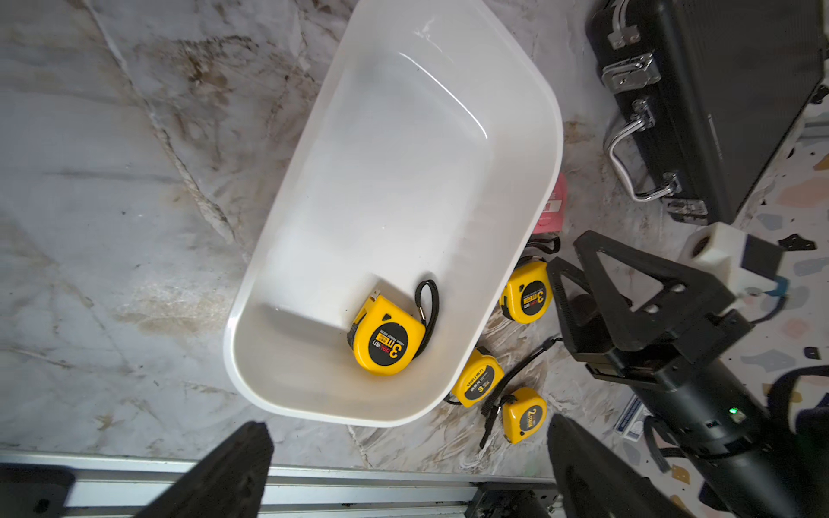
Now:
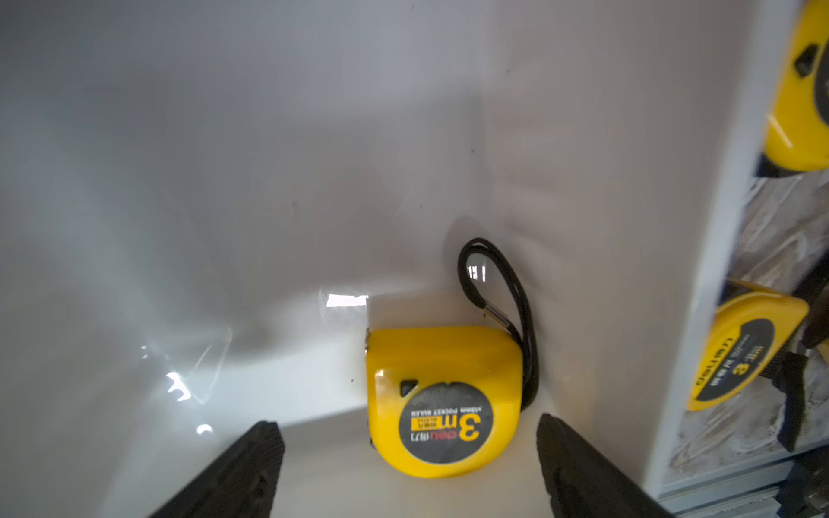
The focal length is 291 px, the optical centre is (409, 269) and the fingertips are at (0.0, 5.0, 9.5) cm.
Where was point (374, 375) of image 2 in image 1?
[377, 304]
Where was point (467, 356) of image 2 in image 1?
[409, 320]
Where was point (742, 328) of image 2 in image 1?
[486, 367]
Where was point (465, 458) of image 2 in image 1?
[385, 365]
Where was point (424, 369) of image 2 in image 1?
[395, 314]
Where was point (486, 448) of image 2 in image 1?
[394, 366]
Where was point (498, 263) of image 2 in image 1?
[433, 294]
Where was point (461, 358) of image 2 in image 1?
[407, 319]
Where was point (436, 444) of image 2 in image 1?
[379, 351]
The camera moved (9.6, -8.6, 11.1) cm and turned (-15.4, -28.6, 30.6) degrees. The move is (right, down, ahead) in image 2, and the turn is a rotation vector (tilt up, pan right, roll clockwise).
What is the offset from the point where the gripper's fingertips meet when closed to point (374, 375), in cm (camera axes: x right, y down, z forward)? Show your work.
In image 1: (377, 304)
Lens distortion: small
With the camera's turn undone = (377, 304) rotated by (15.4, 28.6, -30.6) degrees = (525, 198)
Disparity in y = 198 − 375 = -177 px
Pixels from centre = 198 − 269 = -71 px
Depth = (focal length × move down − pixels from centre × move ahead) ÷ disparity = (291 × (-8.6) − (-71) × 11.1) ÷ (-177) = (-2502.6 − (-788.1)) ÷ (-177) = -1714.5 ÷ (-177) = 9.7 cm
Right of the camera ≈ -1.2 cm
Down from the camera ≈ 3.3 cm
From the fingertips = (right, down, depth) − fingertips = (-1.2, 3.3, 9.7) − (0.0, 5.0, 9.5) = (-1.2, -1.7, 0.2) cm
Between the fingers? maybe
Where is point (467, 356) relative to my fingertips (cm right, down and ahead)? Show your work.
In image 1: (409, 320)
Lens distortion: small
With the camera's turn undone = (409, 320) rotated by (15.4, 28.6, -30.6) degrees = (569, 194)
Disparity in y = 194 − 356 = -162 px
Pixels from centre = 194 − 269 = -75 px
Depth = (focal length × move down − pixels from centre × move ahead) ÷ disparity = (291 × (-8.6) − (-75) × 11.1) ÷ (-162) = (-2502.6 − (-832.5)) ÷ (-162) = -1670.1 ÷ (-162) = 10.3 cm
Right of the camera ≈ 2.0 cm
Down from the camera ≈ 2.9 cm
From the fingertips = (right, down, depth) − fingertips = (2.0, 2.9, 10.3) − (0.0, 5.0, 9.5) = (2.0, -2.1, 0.8) cm
Between the fingers? no
